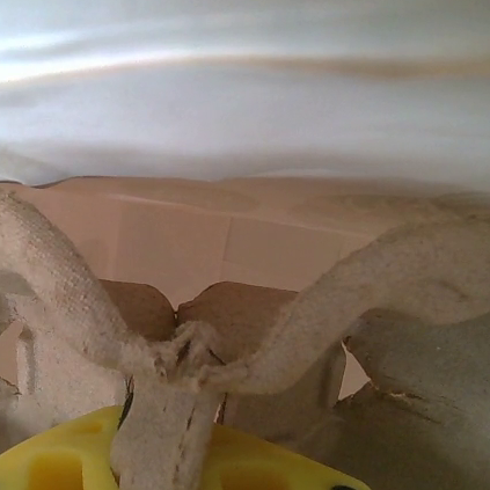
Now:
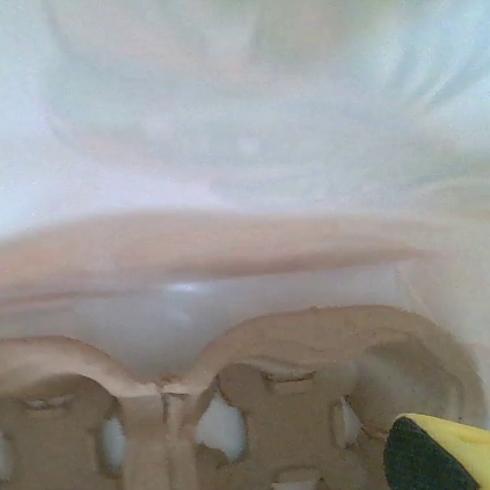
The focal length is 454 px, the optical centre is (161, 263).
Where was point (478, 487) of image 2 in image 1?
on the gripper
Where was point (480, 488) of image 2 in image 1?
on the gripper
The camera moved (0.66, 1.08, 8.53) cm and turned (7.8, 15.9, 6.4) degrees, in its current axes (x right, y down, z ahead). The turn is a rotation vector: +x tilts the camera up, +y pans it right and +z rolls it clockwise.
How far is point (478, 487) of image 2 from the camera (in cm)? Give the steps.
In image 1: it moves with the camera, so can't triangulate
Depth by eye ~ 6.6 cm
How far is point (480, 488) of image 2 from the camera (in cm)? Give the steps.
In image 1: it moves with the camera, so can't triangulate
Depth by eye ~ 6.6 cm
